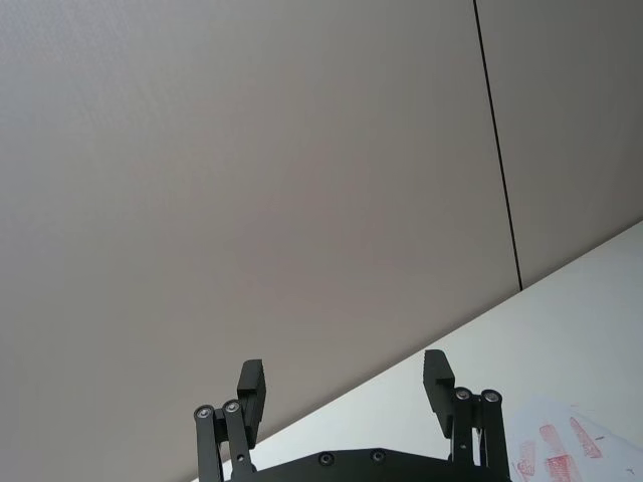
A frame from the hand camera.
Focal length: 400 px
lens-to-spot at 227,22 distance (cm): 33.8
range to the spot at 212,212 (cm): 35.7
depth of the spot at 587,275 (cm): 51.4
the spot at 189,383 distance from lens (cm): 37.2
